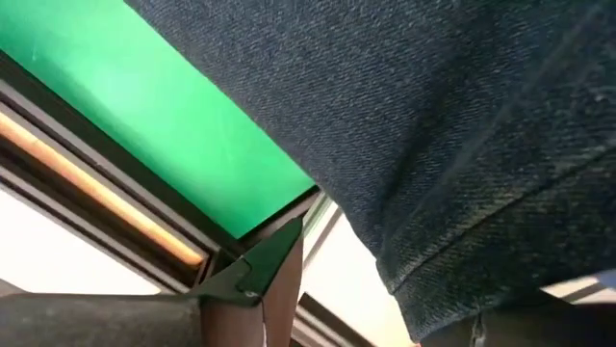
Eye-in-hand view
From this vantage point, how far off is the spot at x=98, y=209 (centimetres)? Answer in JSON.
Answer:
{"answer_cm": 21.8}
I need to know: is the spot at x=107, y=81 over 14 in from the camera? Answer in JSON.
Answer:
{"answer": false}
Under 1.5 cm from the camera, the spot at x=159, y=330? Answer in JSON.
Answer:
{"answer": false}
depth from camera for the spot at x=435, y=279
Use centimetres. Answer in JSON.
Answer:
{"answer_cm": 6.9}
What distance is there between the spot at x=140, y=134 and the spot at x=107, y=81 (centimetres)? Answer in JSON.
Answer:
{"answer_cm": 3.4}
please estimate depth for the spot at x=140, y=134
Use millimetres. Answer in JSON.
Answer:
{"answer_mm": 192}
